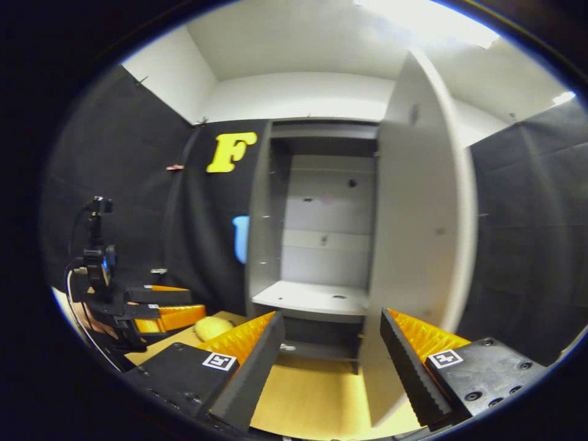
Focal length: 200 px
- point (x=467, y=130) depth (cm): 108.2
- measured depth of point (x=270, y=155) (cm): 61.1
- point (x=295, y=180) distance from lens (cm): 82.8
